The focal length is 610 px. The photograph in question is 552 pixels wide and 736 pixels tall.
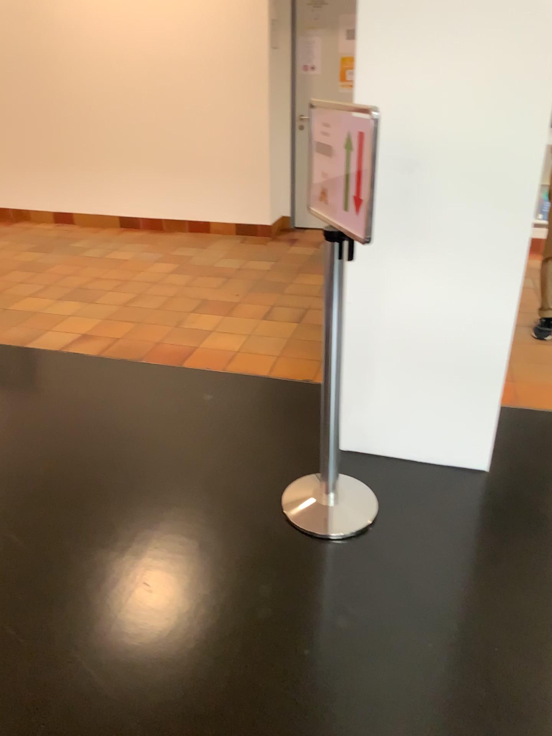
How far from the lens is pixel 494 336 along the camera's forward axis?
2.18m

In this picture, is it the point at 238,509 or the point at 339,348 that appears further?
the point at 238,509

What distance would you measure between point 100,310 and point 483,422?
266 cm

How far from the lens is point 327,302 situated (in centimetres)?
188

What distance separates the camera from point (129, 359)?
339 cm

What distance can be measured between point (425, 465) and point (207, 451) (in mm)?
908

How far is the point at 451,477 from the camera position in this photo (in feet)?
7.90

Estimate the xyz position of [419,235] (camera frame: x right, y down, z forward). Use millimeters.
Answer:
(503, -431, 2111)

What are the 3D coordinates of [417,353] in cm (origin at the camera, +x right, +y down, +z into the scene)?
(54, -2, 230)

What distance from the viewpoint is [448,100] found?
6.24ft

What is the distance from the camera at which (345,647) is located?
1.71 metres

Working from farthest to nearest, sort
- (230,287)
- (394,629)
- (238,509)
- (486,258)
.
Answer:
(230,287), (238,509), (486,258), (394,629)

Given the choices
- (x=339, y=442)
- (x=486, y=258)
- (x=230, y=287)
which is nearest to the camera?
(x=486, y=258)

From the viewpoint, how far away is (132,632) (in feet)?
5.75

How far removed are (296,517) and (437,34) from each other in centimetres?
163

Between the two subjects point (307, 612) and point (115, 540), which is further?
point (115, 540)

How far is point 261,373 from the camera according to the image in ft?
10.5

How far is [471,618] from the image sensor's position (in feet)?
5.89

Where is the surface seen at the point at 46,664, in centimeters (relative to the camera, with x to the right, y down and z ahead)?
(-63, 83, 166)

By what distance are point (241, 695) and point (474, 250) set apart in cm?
155

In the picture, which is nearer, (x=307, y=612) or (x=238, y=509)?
(x=307, y=612)

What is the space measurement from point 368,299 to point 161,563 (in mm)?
1177

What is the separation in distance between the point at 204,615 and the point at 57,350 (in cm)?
213
